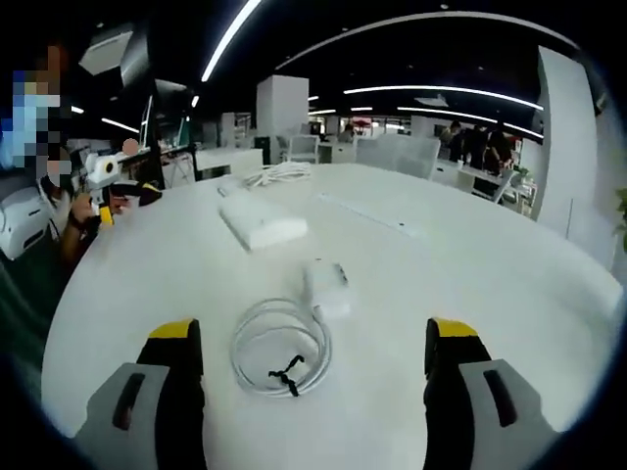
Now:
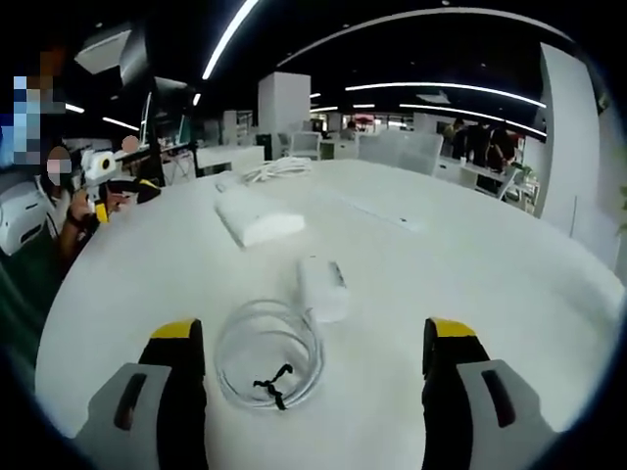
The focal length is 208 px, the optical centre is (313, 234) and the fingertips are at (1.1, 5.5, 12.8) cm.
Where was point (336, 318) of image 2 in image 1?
[342, 315]
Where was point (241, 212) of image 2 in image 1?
[245, 217]
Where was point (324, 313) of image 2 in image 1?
[331, 311]
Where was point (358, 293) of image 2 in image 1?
[361, 293]
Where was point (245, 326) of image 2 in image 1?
[257, 322]
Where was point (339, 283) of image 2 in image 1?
[343, 283]
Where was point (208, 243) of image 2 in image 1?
[214, 246]
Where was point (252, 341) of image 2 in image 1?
[265, 336]
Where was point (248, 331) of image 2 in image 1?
[260, 327]
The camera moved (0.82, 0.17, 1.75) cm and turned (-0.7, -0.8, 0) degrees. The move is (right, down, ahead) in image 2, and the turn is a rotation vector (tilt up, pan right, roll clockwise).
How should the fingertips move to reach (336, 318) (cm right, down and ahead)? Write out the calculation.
Same point in image 1: (342, 315)
Lens distortion: small
Corrected for the turn = (342, 315) rotated by (0.7, 0.8, 0) degrees = (345, 312)
Disparity in x = 345 - 336 = 9 px, too small to triangulate
Depth ~ 15.4 cm
Right of the camera ~ 1.8 cm
Down from the camera ~ 6.7 cm
Offset = (right, down, depth) - fingertips = (1.8, 6.7, 15.4) - (1.1, 5.5, 12.8) = (0.7, 1.2, 2.6) cm
Between the fingers? no
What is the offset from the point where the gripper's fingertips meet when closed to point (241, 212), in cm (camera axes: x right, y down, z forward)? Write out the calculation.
Same point in image 1: (245, 217)
Lens distortion: small
Corrected for the turn = (245, 217) rotated by (0.7, 0.8, 0) degrees = (248, 215)
Disparity in x = 248 - 241 = 7 px, too small to triangulate
Depth ~ 29.4 cm
Right of the camera ~ -10.8 cm
Down from the camera ~ -3.2 cm
Offset = (right, down, depth) - fingertips = (-10.8, -3.2, 29.4) - (1.1, 5.5, 12.8) = (-11.9, -8.7, 16.6) cm
Between the fingers? no
